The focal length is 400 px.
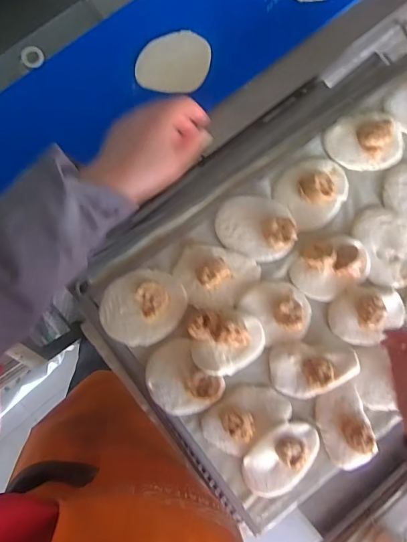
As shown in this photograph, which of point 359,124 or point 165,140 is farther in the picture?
point 359,124

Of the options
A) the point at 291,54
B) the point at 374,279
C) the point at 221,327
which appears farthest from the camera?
the point at 291,54

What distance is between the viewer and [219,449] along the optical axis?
526 mm

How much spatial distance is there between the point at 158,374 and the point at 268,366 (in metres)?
0.147

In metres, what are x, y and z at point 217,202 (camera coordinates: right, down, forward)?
(0.019, -0.093, 0.535)

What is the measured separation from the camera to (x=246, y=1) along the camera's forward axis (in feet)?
2.031

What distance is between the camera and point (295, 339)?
1.728 feet

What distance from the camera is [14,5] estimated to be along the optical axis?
1.417 m

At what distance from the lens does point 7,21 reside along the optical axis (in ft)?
4.750

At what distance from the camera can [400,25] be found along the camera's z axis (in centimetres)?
81.1

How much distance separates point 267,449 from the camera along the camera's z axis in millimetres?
522

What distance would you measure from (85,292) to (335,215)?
1.166 ft

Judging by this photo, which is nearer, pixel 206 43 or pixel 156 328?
pixel 156 328

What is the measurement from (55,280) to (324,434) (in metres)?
0.409

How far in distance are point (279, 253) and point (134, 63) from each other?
36.4 centimetres

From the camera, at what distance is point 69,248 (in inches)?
13.73

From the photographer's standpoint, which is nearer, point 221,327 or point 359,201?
point 221,327

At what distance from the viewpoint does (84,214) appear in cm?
34.9

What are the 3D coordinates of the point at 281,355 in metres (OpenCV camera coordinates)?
(0.104, 0.113, 0.527)

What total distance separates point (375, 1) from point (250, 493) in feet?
2.527

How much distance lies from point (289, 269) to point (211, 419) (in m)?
0.227

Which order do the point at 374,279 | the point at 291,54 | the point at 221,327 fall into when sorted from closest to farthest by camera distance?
the point at 221,327 < the point at 374,279 < the point at 291,54

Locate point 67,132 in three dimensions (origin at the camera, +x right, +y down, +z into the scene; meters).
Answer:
(-0.228, -0.232, 0.665)
